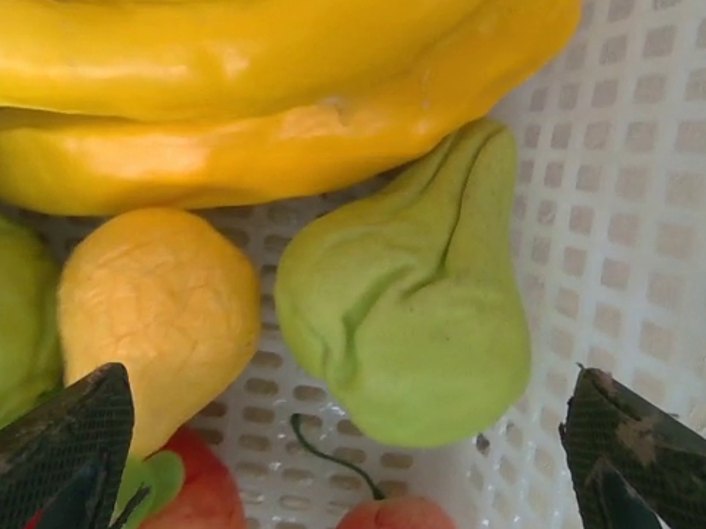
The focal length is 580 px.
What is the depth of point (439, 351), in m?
0.127
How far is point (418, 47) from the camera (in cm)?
11.8
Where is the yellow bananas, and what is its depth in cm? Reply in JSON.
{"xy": [247, 31], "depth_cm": 11.3}
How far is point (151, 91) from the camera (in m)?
0.117
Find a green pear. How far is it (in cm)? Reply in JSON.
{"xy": [418, 294], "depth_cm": 12.8}
